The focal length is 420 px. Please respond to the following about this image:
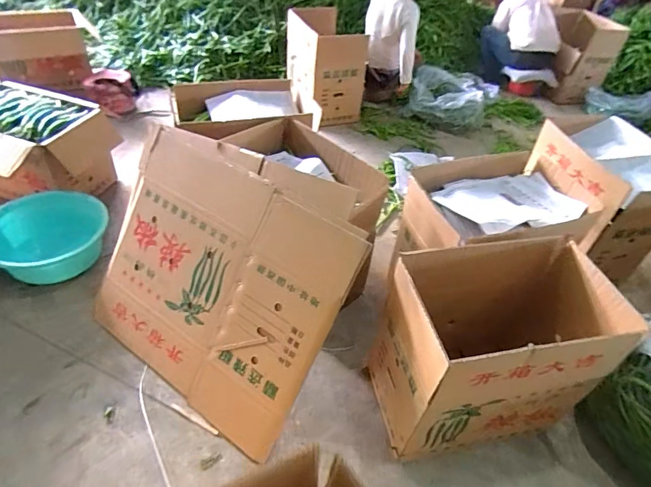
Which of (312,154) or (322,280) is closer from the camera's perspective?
(322,280)

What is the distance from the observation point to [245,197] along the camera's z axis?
1273 millimetres

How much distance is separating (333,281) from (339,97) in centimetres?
193.9

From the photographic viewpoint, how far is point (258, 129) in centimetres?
159.7

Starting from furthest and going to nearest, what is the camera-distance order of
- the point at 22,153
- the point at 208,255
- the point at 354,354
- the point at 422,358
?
the point at 22,153
the point at 354,354
the point at 208,255
the point at 422,358

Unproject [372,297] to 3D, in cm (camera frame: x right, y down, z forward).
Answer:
(18.8, 21.7, 170.2)

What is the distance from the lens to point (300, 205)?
1201 mm

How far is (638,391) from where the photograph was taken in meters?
1.184

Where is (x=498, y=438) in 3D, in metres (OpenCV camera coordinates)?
(0.538, 0.607, 1.317)

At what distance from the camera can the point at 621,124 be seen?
1.894 metres

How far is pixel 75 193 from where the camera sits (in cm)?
186.6

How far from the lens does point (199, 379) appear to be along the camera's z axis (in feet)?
4.376

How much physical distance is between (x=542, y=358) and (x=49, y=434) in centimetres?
140.5

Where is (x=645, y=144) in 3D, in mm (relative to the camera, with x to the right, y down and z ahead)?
(1399, -433, 1854)

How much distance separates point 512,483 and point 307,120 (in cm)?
142.1

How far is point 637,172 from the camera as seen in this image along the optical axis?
1.758 metres

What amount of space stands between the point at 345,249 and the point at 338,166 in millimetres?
515

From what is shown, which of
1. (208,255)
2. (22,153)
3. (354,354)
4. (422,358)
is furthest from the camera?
(22,153)

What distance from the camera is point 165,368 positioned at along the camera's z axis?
140.5 cm

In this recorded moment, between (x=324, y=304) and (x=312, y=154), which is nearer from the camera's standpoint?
(x=324, y=304)

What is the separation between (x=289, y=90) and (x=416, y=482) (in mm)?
1596

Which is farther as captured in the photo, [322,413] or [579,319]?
[322,413]

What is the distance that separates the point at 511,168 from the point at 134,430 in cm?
156.9
